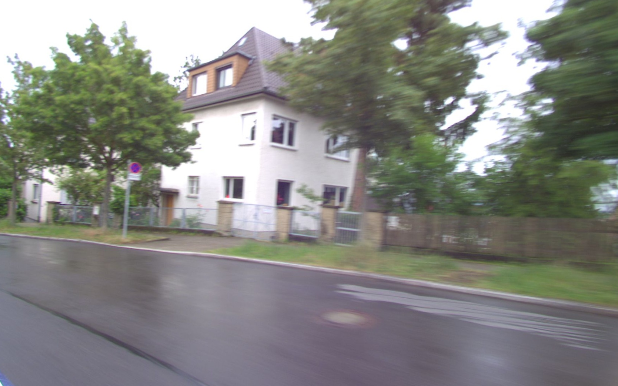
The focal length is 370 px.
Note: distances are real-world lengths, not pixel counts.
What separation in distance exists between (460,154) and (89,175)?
21076 mm

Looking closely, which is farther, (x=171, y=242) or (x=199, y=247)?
(x=171, y=242)

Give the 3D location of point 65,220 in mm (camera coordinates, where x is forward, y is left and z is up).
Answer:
(21244, 14521, -1618)

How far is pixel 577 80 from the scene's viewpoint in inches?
216

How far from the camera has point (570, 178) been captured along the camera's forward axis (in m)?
10.2

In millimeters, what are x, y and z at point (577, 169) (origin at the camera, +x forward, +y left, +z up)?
(10083, -6988, 590)

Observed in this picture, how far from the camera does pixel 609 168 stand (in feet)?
28.9

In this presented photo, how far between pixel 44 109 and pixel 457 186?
14.1 m

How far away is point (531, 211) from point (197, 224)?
45.7 feet

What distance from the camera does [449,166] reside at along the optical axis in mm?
11429

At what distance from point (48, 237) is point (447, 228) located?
50.9 feet

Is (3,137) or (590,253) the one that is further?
(3,137)

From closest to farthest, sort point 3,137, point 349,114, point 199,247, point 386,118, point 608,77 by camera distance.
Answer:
point 608,77 → point 349,114 → point 386,118 → point 199,247 → point 3,137

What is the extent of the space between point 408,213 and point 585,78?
7.63 meters

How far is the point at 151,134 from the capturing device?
1359cm

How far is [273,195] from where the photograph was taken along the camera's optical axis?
17850mm

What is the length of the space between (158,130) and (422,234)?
10.7 metres

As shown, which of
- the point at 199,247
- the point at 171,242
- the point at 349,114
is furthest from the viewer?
the point at 171,242

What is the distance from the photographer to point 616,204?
37.3 feet

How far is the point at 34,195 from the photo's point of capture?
26.0 metres

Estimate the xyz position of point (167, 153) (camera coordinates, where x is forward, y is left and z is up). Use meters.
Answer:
(14.74, 5.76, 1.57)

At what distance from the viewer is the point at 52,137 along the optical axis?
1346 cm

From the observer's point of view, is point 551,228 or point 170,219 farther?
point 170,219
